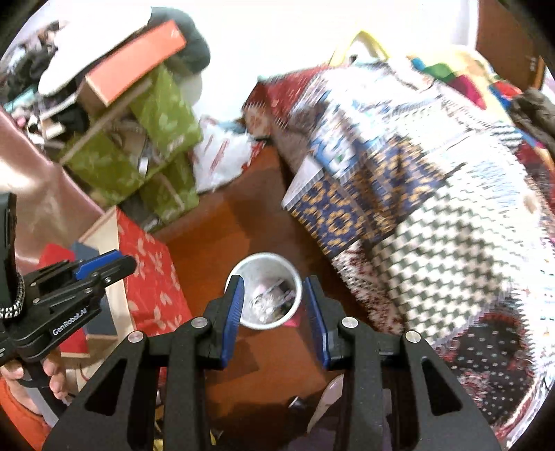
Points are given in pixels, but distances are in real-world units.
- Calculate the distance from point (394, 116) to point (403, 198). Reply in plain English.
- Between point (394, 116) and point (403, 198), the distance is 172 mm.
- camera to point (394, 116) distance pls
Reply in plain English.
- The estimated depth of point (394, 116) from the camera is 304 mm.
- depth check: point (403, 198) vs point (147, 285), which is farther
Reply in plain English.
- Of point (403, 198) and point (147, 285), the one with the larger depth is point (147, 285).
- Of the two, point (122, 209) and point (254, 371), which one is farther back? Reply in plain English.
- Seen from the camera, of point (122, 209) and point (254, 371) the further one is point (122, 209).
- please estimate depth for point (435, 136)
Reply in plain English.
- The range from the camera to point (435, 136) is 278 mm.
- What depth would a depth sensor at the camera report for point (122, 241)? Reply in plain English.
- In camera coordinates, point (122, 241) has a depth of 508 mm.
